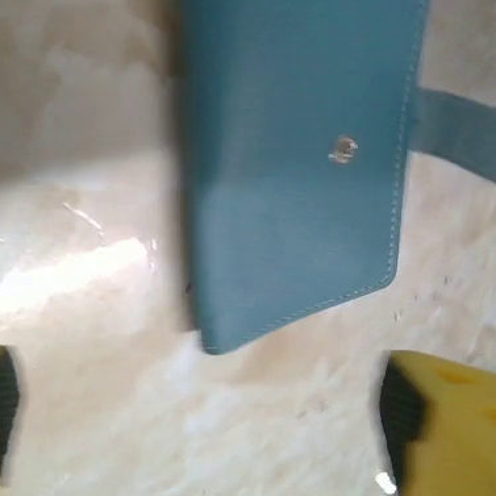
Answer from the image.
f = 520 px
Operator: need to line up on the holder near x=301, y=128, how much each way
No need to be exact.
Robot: right by 3 centimetres, then up by 3 centimetres
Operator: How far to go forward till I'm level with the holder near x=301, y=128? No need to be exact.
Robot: 6 centimetres
